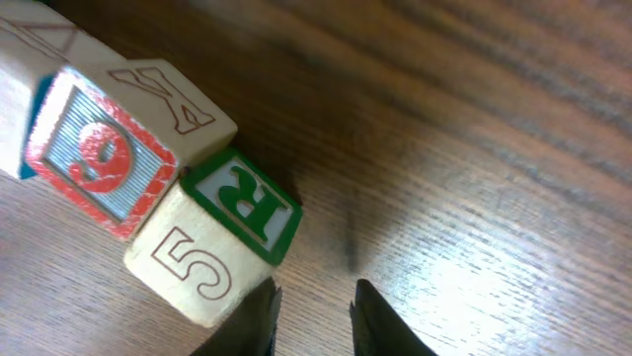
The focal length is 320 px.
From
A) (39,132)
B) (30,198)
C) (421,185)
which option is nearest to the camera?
(39,132)

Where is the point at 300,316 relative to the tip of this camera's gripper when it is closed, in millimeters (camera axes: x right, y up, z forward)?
(-4, -15, 20)

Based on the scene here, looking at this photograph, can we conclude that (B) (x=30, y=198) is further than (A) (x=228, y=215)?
Yes

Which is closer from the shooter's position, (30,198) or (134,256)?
(134,256)

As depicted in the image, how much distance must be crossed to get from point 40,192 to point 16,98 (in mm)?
62

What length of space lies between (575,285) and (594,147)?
1.62 inches

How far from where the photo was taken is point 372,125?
86 millimetres

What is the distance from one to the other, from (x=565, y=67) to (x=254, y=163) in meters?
0.08

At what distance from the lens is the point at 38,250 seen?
0.13 meters

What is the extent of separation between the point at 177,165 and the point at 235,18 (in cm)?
4.2

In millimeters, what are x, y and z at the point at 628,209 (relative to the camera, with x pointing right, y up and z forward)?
(81, -8, 82)

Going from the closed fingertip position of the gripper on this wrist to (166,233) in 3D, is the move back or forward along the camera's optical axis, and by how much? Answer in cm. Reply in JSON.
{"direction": "back", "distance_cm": 2.2}

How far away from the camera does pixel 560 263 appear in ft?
0.29

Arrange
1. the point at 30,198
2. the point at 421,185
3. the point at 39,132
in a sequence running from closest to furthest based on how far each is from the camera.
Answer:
the point at 39,132
the point at 421,185
the point at 30,198

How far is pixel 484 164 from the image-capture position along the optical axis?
0.276ft

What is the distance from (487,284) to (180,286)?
0.09 m

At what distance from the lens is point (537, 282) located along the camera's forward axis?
3.67 inches

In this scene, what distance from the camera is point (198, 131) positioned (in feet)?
0.25

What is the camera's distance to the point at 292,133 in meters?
0.09

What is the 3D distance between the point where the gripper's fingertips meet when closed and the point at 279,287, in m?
0.02

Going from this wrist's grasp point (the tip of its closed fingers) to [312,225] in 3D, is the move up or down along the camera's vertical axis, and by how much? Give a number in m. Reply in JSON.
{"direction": "up", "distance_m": 0.020}

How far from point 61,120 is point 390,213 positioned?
84 mm

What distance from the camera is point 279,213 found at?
8.8cm

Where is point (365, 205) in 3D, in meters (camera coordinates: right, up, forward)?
(0.015, -0.008, 0.094)

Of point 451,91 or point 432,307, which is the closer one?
point 451,91

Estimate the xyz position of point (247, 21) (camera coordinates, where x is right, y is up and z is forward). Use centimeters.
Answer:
(-1.7, 4.0, 8.2)

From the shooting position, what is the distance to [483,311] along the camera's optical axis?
10.0 cm
